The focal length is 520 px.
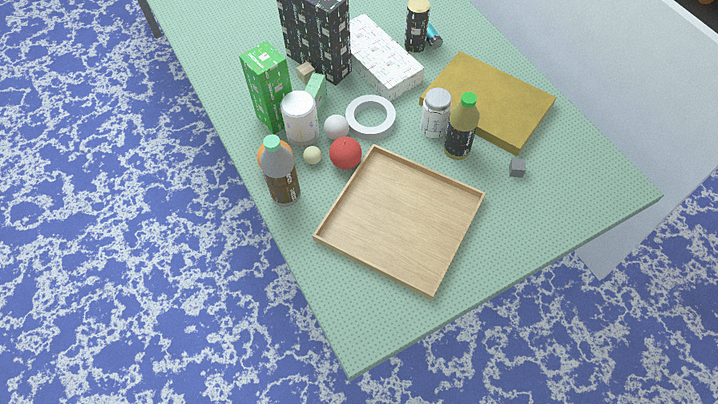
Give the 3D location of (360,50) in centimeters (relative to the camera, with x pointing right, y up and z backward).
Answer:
(0.3, 36.4, -125.8)

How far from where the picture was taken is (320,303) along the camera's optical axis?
99.4cm

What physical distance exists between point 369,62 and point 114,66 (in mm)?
1388

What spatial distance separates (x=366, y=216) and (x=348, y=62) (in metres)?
0.40

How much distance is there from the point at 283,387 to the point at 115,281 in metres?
0.65

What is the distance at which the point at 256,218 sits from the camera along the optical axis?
1781 mm

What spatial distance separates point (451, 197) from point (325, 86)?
39.3 cm

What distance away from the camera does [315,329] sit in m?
1.58

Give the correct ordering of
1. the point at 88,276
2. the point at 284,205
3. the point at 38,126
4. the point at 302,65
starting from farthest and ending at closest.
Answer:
the point at 38,126, the point at 88,276, the point at 302,65, the point at 284,205

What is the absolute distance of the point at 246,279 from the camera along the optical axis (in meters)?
1.67

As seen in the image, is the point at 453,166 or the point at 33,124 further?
the point at 33,124

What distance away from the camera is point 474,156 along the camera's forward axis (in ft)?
3.79

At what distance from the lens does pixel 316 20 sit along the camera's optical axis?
1127 millimetres

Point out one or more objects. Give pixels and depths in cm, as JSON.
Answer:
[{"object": "tray", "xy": [400, 220], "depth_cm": 107.6}, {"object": "bottle", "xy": [280, 172], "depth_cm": 98.9}, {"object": "can", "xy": [417, 26], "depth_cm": 123.4}, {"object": "block", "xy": [517, 167], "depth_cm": 110.4}]

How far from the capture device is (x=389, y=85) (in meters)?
1.20

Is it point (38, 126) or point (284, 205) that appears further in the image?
point (38, 126)

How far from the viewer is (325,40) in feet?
3.79

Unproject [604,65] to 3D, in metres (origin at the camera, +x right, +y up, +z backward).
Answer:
(0.579, 0.322, -1.236)
